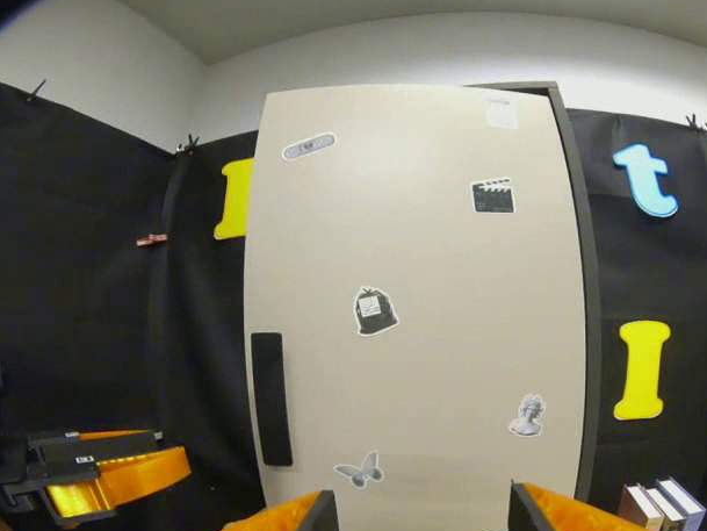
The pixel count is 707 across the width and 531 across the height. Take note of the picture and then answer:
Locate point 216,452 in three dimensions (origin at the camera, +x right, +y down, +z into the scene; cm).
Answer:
(-43.3, 60.0, 92.8)

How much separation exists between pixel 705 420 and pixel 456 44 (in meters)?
1.687

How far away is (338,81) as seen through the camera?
125.6 centimetres

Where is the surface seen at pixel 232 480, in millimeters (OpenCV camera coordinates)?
(-390, 692, 895)

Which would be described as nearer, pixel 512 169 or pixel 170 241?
pixel 512 169

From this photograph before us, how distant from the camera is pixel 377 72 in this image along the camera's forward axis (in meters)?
1.234

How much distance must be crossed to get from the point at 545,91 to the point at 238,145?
1.031m

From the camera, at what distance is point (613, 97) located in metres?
0.948

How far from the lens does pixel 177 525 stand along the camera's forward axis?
2.659ft

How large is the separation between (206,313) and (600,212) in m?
1.131

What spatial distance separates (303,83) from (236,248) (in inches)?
30.99

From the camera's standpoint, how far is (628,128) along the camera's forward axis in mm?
850

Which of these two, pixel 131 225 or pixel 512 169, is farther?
pixel 131 225

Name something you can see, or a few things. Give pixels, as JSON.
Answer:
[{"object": "door", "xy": [419, 361]}]

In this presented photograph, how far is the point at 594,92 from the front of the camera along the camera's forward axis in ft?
3.204

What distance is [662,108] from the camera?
0.873 metres

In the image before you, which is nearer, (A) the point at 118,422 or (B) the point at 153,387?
(A) the point at 118,422

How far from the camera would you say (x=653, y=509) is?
300 millimetres
